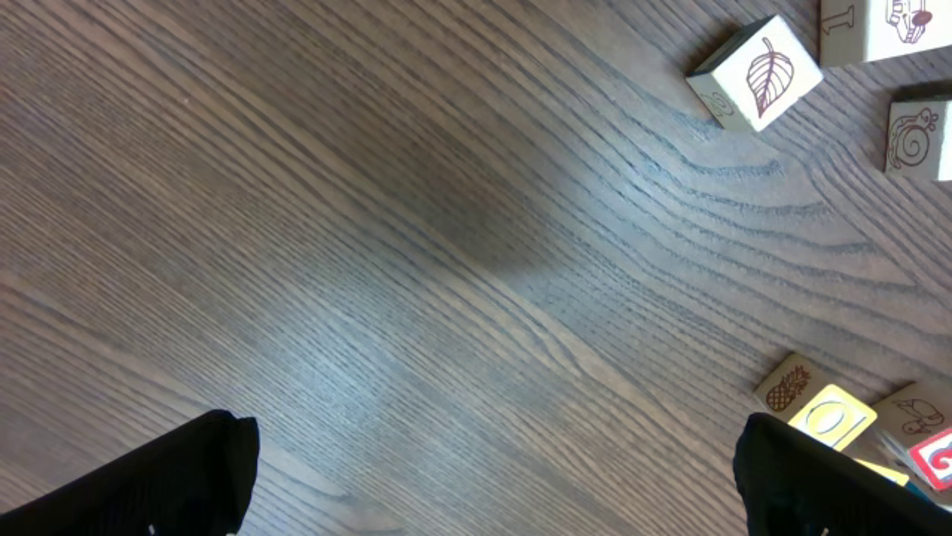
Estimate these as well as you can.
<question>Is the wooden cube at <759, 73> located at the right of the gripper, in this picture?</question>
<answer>Yes.</answer>
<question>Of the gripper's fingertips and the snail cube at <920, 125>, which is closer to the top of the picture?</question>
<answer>The snail cube at <920, 125>.</answer>
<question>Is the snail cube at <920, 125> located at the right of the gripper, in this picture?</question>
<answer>Yes.</answer>
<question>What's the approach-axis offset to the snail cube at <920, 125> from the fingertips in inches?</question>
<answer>4.9 in.</answer>
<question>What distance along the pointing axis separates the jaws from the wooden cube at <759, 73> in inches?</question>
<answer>4.7 in.</answer>
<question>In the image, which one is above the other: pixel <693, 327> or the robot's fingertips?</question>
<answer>Pixel <693, 327>.</answer>
